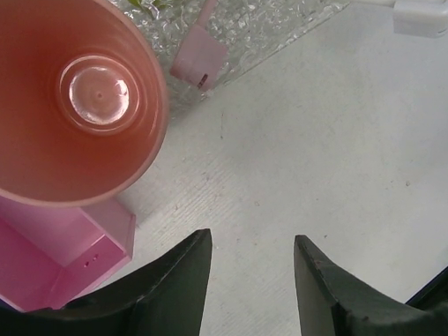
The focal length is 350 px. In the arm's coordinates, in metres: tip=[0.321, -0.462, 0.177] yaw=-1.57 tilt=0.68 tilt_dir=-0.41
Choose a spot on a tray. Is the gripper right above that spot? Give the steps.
Tray: pixel (278, 25)
Where the gripper would land: (202, 174)
Offset right in the picture ≈ 0.063 m
Offset up in the picture ≈ 0.117 m
Picture right, in the arm's axes = (cos(yaw), sin(yaw)) = (cos(-1.57), sin(-1.57)) = (0.001, -1.000)
Picture up, in the arm's axes = (-sin(yaw), cos(yaw)) = (1.000, 0.001)
Move = offset right × picture right + offset up × picture up = 0.063 × (0.001, -1.000) + 0.117 × (1.000, 0.001) = (0.117, -0.063) m
Target = tip + move = (0.321, -0.462) + (0.117, -0.063) = (0.438, -0.525) m
Distance to move = √(0.117² + (-0.063)²) = 0.133 m
Lined up (within 0.02 m)? 0.133 ≥ 0.02, so no
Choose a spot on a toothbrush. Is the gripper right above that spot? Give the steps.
Toothbrush: pixel (199, 57)
Where the gripper would land: (202, 174)
Offset right in the picture ≈ -0.013 m
Offset up in the picture ≈ 0.078 m
Picture right, in the arm's axes = (cos(yaw), sin(yaw)) = (cos(-1.57), sin(-1.57)) = (0.001, -1.000)
Picture up, in the arm's axes = (-sin(yaw), cos(yaw)) = (1.000, 0.001)
Move = offset right × picture right + offset up × picture up = -0.013 × (0.001, -1.000) + 0.078 × (1.000, 0.001) = (0.078, 0.013) m
Target = tip + move = (0.321, -0.462) + (0.078, 0.013) = (0.399, -0.449) m
Distance to move = √(0.078² + 0.013²) = 0.079 m
Lined up (within 0.02 m)? 0.079 ≥ 0.02, so no
